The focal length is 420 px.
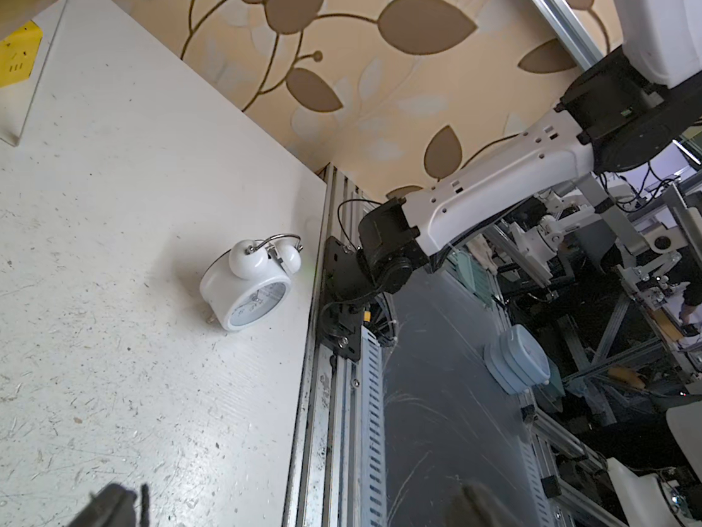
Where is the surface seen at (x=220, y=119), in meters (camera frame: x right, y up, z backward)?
(-0.203, 0.207, -0.629)

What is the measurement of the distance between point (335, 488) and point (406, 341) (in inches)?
11.24

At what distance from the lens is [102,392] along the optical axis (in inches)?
12.06

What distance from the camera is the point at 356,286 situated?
0.552 meters

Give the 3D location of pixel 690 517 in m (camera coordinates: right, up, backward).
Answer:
(0.594, -0.424, -0.835)

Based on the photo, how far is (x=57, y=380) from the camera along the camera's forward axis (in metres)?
0.287

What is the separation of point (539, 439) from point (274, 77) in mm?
782

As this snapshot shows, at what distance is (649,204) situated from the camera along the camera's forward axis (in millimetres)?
814

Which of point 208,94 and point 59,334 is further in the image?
point 208,94

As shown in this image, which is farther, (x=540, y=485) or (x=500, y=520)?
(x=540, y=485)

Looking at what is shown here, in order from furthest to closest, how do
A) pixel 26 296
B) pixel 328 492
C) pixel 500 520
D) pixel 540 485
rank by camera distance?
pixel 540 485, pixel 328 492, pixel 26 296, pixel 500 520

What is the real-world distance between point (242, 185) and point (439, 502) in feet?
1.503

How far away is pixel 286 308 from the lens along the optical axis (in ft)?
1.692

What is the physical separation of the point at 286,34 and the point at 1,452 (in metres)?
0.663

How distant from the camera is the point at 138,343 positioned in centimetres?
34.8

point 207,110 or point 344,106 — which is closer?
point 207,110

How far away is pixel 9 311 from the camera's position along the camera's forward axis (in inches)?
11.22

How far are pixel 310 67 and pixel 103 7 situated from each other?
32.7cm

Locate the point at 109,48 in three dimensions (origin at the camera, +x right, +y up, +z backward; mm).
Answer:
(-323, 268, -526)

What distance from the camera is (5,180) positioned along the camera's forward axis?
0.332 m

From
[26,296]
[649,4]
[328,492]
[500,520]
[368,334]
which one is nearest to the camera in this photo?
[500,520]

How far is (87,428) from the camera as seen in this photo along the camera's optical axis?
286mm

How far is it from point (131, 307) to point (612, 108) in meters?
0.485
